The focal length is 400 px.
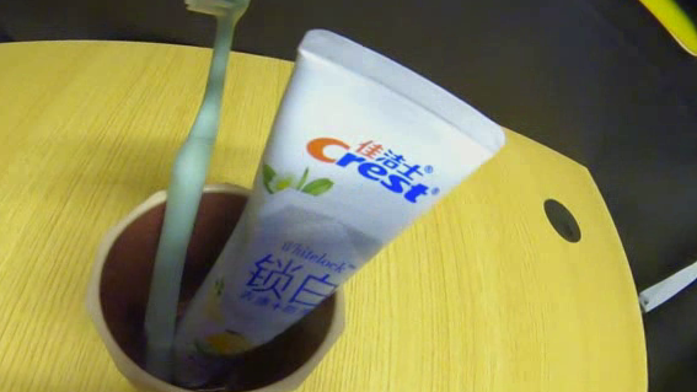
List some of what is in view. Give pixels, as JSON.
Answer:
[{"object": "pale green toothbrush", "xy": [192, 167]}, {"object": "white toothpaste tube", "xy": [346, 192]}, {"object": "beige cup", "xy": [110, 339]}]

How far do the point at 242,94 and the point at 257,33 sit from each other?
7.7cm

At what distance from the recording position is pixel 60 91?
0.243 m

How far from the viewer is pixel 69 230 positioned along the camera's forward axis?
0.570 feet

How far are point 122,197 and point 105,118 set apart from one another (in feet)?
0.281

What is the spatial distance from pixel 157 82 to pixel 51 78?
0.311 feet

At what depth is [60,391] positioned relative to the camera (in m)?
0.121

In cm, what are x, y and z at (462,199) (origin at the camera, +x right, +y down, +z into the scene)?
(9.0, 0.0, 30.1)

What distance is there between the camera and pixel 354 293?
21.1 cm

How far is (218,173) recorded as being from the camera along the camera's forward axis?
23.6 cm

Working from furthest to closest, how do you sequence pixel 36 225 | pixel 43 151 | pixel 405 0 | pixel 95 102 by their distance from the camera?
pixel 405 0 > pixel 95 102 > pixel 43 151 > pixel 36 225

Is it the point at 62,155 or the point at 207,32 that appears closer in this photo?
the point at 62,155

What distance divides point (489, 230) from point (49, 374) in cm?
30.0

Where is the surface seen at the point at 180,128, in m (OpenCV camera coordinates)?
(-0.111, -0.056, 0.251)

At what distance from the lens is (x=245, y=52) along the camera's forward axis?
34.3 centimetres

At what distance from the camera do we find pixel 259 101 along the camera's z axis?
299 millimetres

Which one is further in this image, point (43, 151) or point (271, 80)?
point (271, 80)

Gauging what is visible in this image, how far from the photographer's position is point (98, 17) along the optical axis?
0.276 m
